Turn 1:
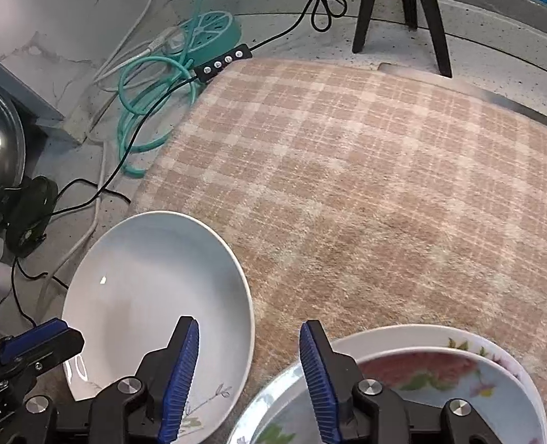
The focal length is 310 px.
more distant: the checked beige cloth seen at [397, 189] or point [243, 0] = Point [243, 0]
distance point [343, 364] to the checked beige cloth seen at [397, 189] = 15.4cm
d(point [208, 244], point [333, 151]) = 11.8cm
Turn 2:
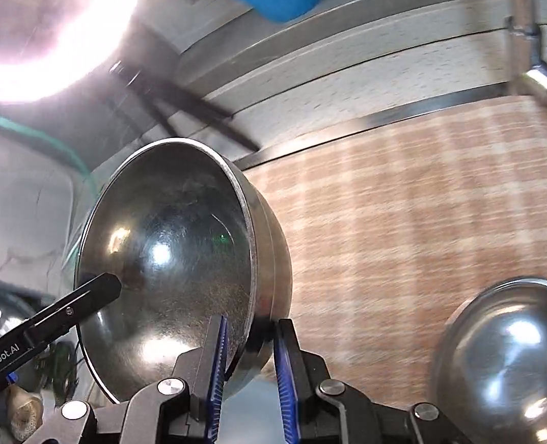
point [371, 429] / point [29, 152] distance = 74.8cm
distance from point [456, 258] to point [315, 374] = 16.9cm
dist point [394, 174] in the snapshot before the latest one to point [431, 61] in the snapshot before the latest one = 19.1cm
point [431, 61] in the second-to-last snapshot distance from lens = 29.0cm
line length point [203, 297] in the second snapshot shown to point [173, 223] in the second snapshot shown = 4.9cm
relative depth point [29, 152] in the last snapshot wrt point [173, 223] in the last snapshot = 33.6cm
